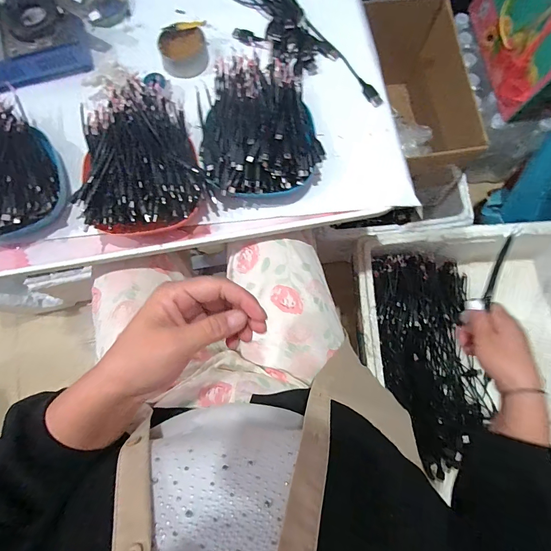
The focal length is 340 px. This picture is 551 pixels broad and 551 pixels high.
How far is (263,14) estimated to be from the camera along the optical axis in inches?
19.29

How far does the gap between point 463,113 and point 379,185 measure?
384mm

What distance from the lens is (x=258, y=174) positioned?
379 millimetres

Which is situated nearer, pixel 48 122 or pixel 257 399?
pixel 257 399

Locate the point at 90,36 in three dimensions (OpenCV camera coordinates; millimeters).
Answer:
(-262, -338, 480)

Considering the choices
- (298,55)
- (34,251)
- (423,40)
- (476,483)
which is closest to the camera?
(476,483)

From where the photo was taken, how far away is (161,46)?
45.1cm

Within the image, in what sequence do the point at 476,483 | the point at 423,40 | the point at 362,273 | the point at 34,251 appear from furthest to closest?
the point at 423,40 > the point at 362,273 > the point at 34,251 > the point at 476,483

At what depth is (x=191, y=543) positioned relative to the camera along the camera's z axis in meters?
0.205

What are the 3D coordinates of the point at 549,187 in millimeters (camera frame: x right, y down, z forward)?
(526, -169, 651)

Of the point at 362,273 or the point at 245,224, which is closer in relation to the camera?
the point at 245,224

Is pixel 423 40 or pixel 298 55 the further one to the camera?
pixel 423 40

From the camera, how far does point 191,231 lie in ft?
1.380

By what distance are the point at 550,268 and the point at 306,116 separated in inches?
25.09

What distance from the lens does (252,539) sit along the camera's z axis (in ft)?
0.682

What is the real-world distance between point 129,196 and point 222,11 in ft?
1.134

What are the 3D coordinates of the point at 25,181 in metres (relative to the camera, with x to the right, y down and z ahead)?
(-0.282, -0.106, 0.383)

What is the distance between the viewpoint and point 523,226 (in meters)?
0.638

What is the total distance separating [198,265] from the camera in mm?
847

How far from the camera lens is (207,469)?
0.818 feet

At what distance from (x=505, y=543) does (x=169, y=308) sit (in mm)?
347

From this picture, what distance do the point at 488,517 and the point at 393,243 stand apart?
44.6cm
